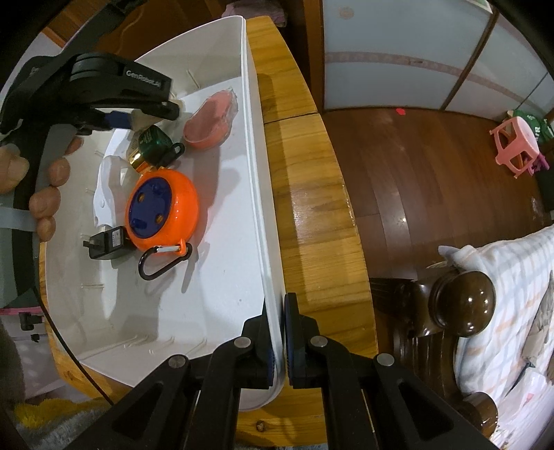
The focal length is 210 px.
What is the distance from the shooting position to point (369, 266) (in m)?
0.782

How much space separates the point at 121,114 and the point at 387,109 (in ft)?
3.790

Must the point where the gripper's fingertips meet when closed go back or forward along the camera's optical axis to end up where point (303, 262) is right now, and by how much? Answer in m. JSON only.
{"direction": "forward", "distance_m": 0.035}

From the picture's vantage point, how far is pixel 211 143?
0.181 m

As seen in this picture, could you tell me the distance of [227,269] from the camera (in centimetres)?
17.1

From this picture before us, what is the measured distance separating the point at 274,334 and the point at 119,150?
253mm

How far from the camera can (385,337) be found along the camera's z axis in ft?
2.242

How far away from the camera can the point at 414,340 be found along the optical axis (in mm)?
448

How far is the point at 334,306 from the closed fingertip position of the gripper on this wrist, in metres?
0.050

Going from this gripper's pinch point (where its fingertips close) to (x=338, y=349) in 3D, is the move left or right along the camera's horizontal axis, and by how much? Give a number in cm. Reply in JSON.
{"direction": "right", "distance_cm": 2.1}

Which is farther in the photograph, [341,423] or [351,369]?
[351,369]

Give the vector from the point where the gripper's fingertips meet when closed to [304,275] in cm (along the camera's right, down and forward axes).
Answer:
(1.7, -1.3, 3.4)

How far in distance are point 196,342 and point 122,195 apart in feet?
0.558

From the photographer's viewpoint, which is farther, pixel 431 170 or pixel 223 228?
pixel 431 170

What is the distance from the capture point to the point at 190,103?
0.672ft

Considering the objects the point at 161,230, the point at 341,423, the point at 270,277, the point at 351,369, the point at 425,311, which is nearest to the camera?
the point at 341,423

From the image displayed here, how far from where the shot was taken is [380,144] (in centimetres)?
83.3

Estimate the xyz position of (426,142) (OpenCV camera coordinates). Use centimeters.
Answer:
(73.0, -51.3, 79.7)

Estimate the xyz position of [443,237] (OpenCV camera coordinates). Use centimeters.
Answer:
(71.5, -3.0, 74.0)

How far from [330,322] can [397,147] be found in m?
0.983

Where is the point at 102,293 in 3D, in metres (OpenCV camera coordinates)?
(-0.221, 0.060, 0.191)

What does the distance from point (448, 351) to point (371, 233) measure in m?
0.563

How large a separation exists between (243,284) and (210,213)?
0.224 ft

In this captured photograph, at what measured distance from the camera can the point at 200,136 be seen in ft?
0.574

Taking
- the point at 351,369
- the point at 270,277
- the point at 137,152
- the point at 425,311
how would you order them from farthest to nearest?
the point at 425,311
the point at 137,152
the point at 270,277
the point at 351,369

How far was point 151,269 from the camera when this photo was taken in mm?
182
